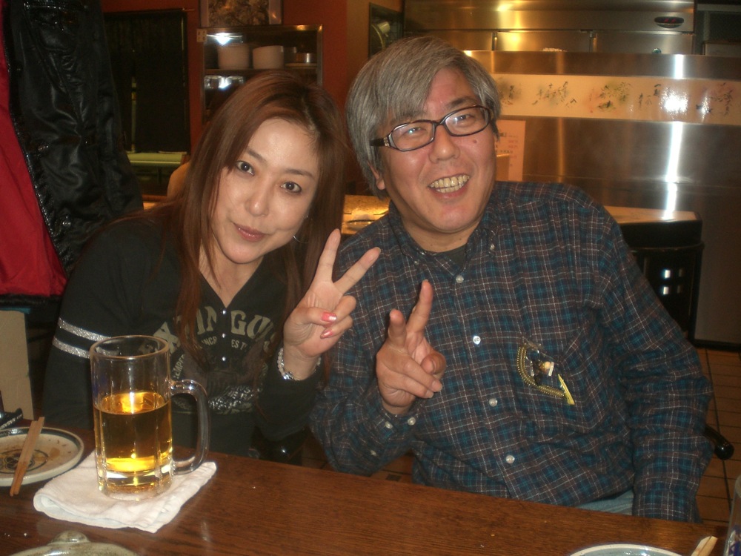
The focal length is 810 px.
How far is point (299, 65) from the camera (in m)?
4.49
